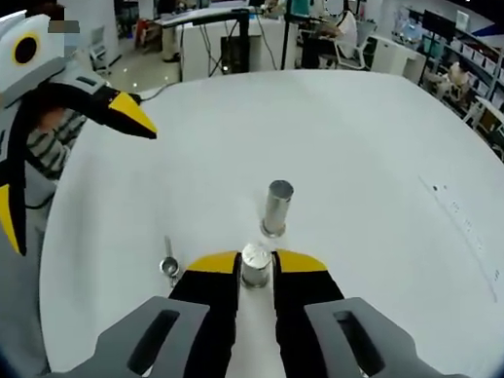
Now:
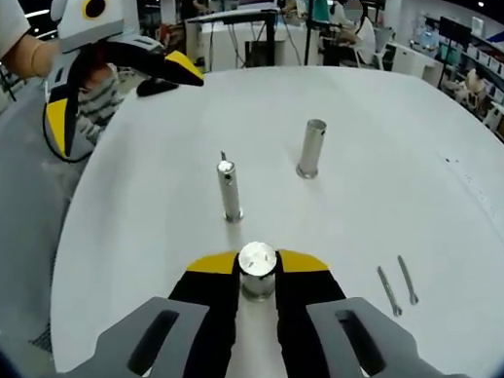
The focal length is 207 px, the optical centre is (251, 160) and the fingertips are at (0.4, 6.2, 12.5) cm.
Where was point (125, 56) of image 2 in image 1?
[70, 99]
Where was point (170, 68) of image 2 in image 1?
[116, 117]
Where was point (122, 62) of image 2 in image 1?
[69, 105]
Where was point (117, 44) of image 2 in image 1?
[59, 85]
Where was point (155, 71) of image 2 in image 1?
[102, 118]
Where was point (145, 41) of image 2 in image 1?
[89, 80]
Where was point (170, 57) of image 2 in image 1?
[115, 105]
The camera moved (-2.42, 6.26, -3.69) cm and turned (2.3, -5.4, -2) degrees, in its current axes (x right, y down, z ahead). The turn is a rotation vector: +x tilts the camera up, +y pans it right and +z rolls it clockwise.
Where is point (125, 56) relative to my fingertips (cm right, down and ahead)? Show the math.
Same point in image 1: (70, 99)
Lens distortion: too large to triangulate
Depth by eye ~ 18.6 cm
Right of the camera ~ -14.9 cm
Down from the camera ~ -12.2 cm
Offset = (right, down, depth) - fingertips = (-14.9, -12.2, 18.6) - (0.4, 6.2, 12.5) = (-15.3, -18.4, 6.1) cm
Between the fingers? no
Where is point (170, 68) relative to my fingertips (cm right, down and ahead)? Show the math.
Same point in image 1: (116, 117)
Lens distortion: large, but it has little effect on this depth
Corrected for the turn = (116, 117) rotated by (-2.3, 5.4, 2) degrees = (144, 124)
Shift in y = 124 - 68 = 56 px
Pixels from centre = 124 - 160 = -36 px
Depth = (focal length * move down - pixels from centre * move ahead) / shift = (207 * 6.26 - (-36) * (-3.69)) / 56 = (1295.82 - 132.84) / 56 = 1162.98 / 56 = 20.8 cm
Right of the camera ~ -9.4 cm
Down from the camera ~ -10.6 cm
Offset = (right, down, depth) - fingertips = (-9.4, -10.6, 20.8) - (0.4, 6.2, 12.5) = (-9.8, -16.8, 8.3) cm
Between the fingers? no
